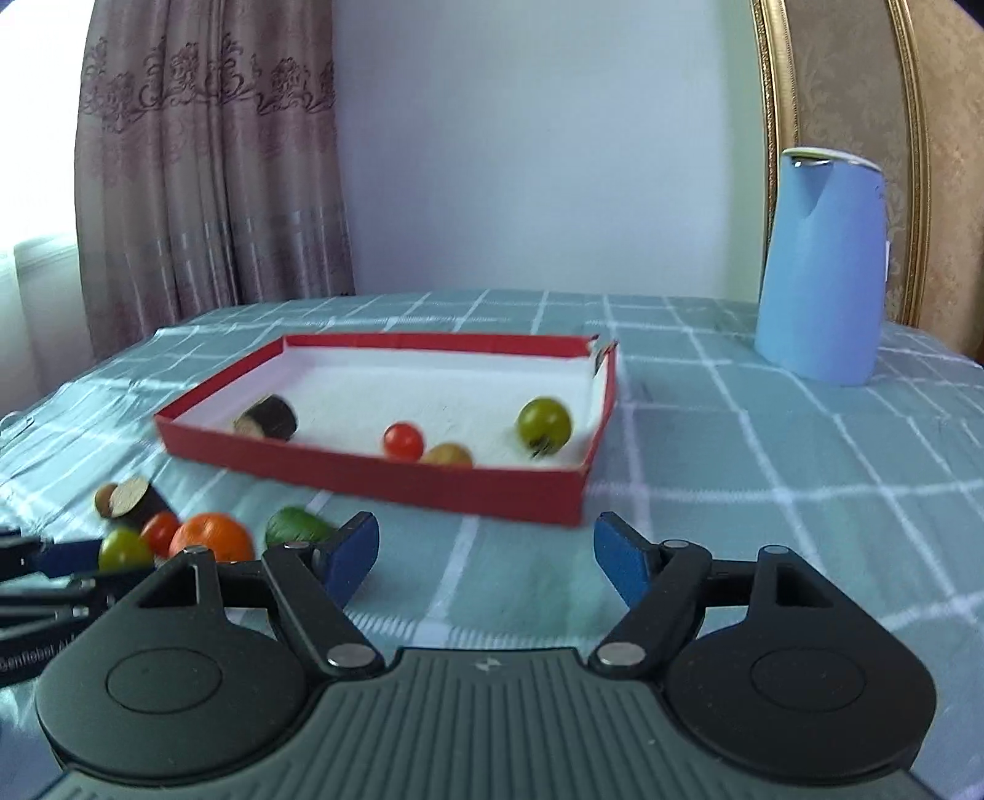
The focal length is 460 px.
If I put my fingers on the right side of the blue kettle, from the camera's view, are they between the blue kettle and the small red tomato near <401, 440>? no
For a person standing opposite the camera and facing it, which side of the small red tomato near <401, 440> is the blue kettle on from their point of view, right or left? left
Scanning the photo from top to bottom, do you reach the blue kettle before the small red tomato near <401, 440>? yes
Which of the blue kettle or the small red tomato near <401, 440> survives longer if the picture is cropped upward from its bottom? the blue kettle
